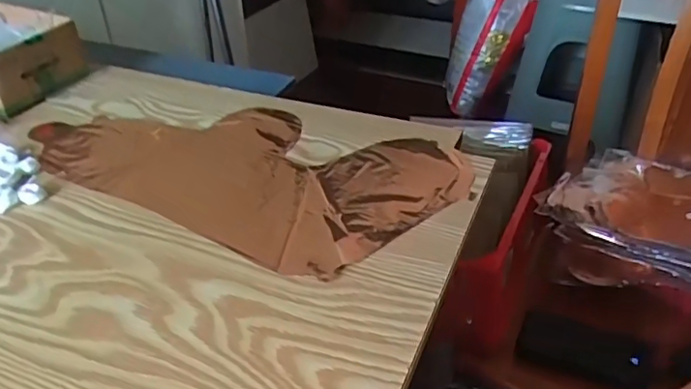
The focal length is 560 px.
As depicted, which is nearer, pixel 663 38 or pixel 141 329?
pixel 141 329

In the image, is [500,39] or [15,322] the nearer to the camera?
[15,322]

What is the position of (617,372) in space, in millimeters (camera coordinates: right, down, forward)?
(346, 225, 717)

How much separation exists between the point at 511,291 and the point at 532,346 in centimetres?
8.3

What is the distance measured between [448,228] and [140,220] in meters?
0.26

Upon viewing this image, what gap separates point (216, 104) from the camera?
2.154 feet

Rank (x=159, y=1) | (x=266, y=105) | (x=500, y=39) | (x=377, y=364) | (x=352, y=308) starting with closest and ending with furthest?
(x=377, y=364)
(x=352, y=308)
(x=266, y=105)
(x=159, y=1)
(x=500, y=39)

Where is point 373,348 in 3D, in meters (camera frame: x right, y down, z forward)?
(0.018, 0.100, 0.365)

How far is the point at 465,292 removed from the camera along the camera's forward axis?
0.78 metres

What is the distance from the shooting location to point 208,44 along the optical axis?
135.5cm

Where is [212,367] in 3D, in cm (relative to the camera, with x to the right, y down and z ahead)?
(-8.5, 11.0, 36.0)

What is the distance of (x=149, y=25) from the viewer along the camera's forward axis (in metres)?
1.22

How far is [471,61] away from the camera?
233.0cm

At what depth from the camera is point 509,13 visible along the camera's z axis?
2.27m

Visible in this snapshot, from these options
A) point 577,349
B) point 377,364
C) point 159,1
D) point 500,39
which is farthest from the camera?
point 500,39

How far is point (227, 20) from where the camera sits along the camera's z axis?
1393 mm

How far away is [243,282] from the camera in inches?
16.50

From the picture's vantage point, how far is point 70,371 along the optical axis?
0.36 m

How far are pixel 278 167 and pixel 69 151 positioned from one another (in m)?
0.22

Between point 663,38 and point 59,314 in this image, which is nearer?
point 59,314

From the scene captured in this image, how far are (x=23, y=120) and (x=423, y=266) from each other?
500mm

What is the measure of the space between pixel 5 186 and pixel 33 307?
0.16 meters

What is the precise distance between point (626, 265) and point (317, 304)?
55.0 centimetres
